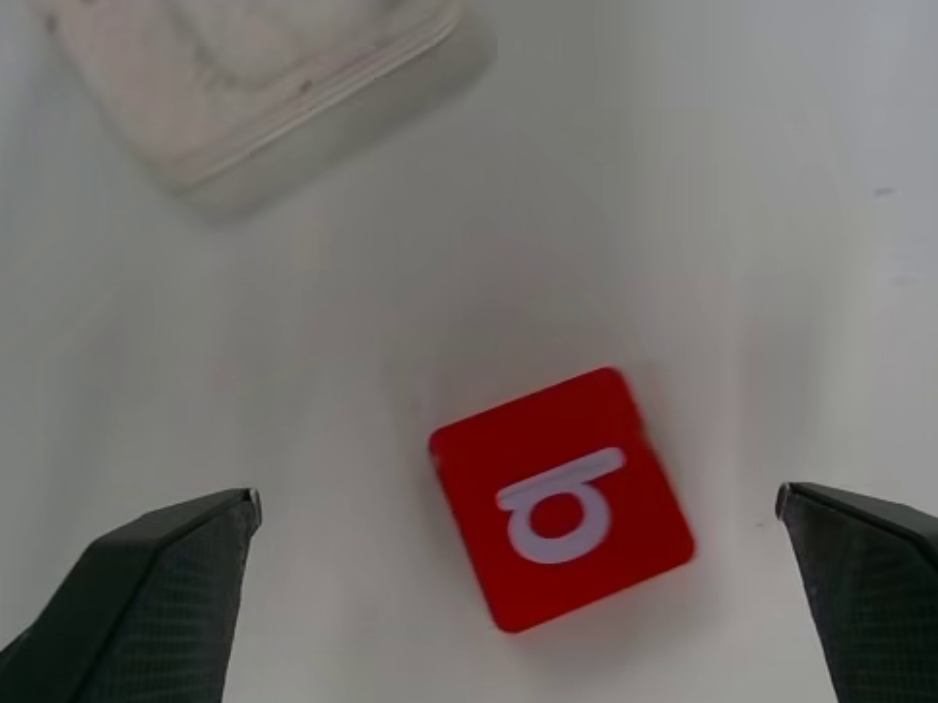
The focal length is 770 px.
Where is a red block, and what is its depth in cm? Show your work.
Pixel: (564, 508)
Edge pixels: (521, 398), (601, 598)
Apparent span = √((601 − 521)² + (598 − 398)²) = 215 px
Physical span ≈ 3.2 cm
Depth = focal length × physical span / apparent span = 770 × 3.2 / 215 = 11.5 cm
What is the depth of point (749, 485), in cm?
12.5
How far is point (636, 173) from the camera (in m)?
0.133
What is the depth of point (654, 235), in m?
0.131
